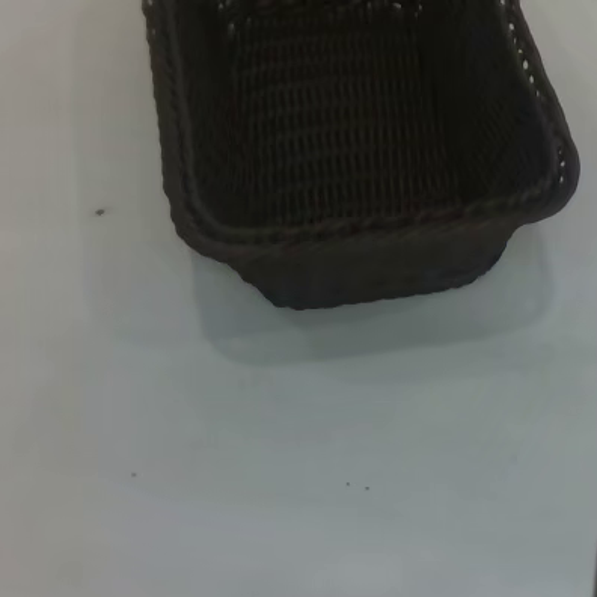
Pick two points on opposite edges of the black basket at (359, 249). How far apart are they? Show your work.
Actual size ≈ 19.7 cm
Edges: (162, 155), (578, 155)
Size in the image = 578 − 162 = 416 px
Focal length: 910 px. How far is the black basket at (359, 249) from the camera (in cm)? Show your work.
Distance from the camera = focal length × actual size / size in the image = 910 × 19.7 / 416 = 43.1 cm
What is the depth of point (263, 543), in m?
0.450
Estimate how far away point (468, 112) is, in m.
0.539
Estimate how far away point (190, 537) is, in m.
0.451
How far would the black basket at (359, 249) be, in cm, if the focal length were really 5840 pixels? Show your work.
Distance from the camera = focal length × actual size / size in the image = 5840 × 19.7 / 416 = 276.6 cm
